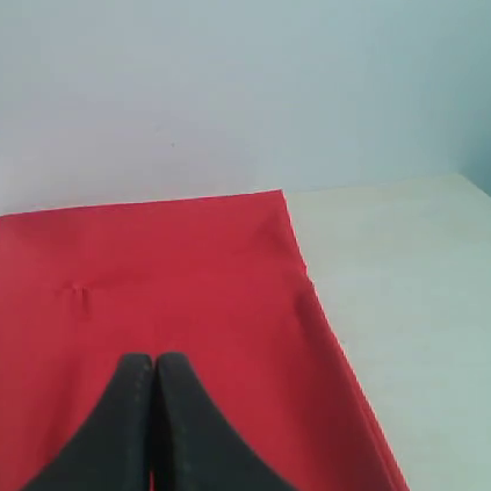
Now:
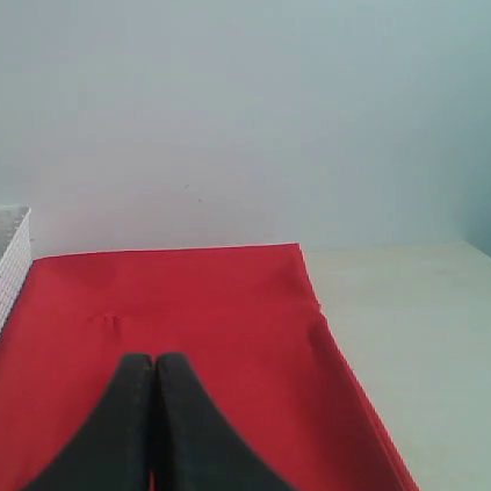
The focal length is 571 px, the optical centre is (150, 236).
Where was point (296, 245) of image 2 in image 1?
[279, 192]
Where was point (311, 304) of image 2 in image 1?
[297, 267]
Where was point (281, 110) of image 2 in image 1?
[263, 40]
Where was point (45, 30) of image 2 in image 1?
out of view
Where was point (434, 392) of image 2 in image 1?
[429, 368]
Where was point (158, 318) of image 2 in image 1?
[131, 289]
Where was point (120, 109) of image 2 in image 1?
[76, 45]
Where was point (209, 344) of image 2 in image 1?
[188, 320]
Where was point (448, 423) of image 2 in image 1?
[444, 405]
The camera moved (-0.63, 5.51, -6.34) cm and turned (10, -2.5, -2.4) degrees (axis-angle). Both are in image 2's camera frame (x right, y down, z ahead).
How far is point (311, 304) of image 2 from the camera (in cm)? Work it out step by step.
In image 1: (297, 267)
Lens distortion: small
Corrected for the turn = (297, 267) rotated by (-10, 2.5, 2.4) degrees = (325, 377)
Parallax in y = 377 − 304 = 73 px
Pixels from centre = 377 − 236 = 141 px
Depth = (focal length × move down − pixels from centre × move ahead) ÷ parallax = (571 × 5.51 − 141 × (-6.34)) ÷ 73 = (3146.21 − (-893.94)) ÷ 73 = 4040.15 ÷ 73 = 55.3 cm
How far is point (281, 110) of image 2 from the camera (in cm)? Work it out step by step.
In image 1: (263, 40)
Lens distortion: small
Corrected for the turn = (263, 40) rotated by (-10, 2.5, 2.4) degrees = (290, 150)
Parallax in y = 150 − 110 = 40 px
Pixels from centre = 150 − 236 = -86 px
Depth = (focal length × move down − pixels from centre × move ahead) ÷ parallax = (571 × 5.51 − (-86) × (-6.34)) ÷ 40 = (3146.21 − 545.24) ÷ 40 = 2600.97 ÷ 40 = 65.0 cm
